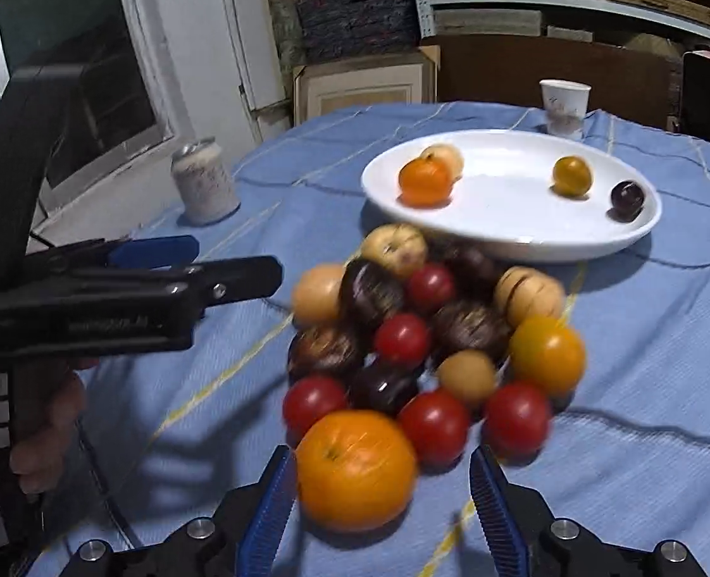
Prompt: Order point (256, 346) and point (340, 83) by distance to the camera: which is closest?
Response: point (256, 346)

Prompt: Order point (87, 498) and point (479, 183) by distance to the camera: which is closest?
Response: point (87, 498)

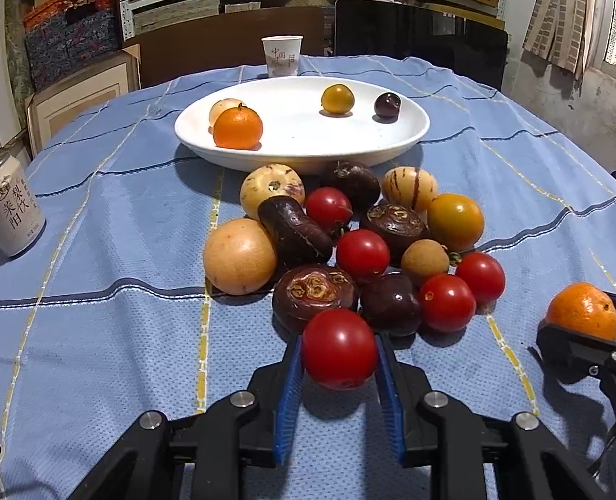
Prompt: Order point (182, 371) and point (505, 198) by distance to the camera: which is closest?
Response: point (182, 371)

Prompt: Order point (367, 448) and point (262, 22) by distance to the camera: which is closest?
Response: point (367, 448)

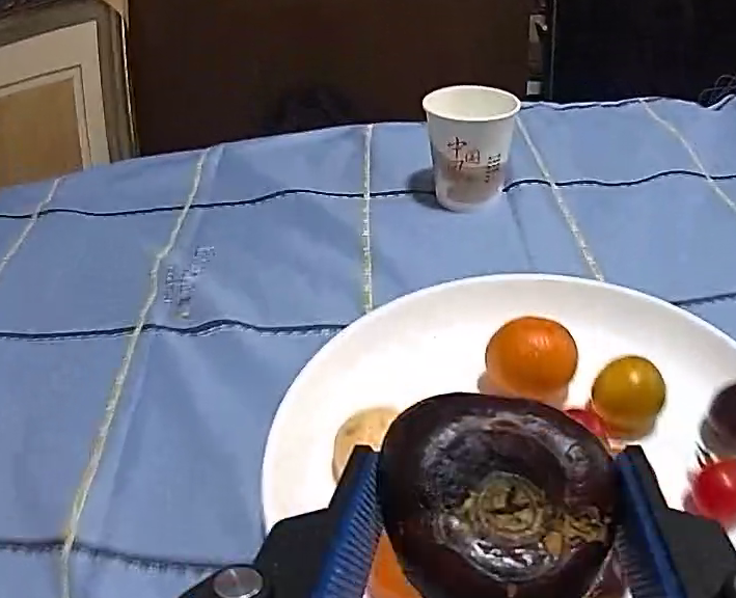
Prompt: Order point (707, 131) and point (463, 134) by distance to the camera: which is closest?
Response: point (463, 134)

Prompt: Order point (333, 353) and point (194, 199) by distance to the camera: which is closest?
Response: point (333, 353)

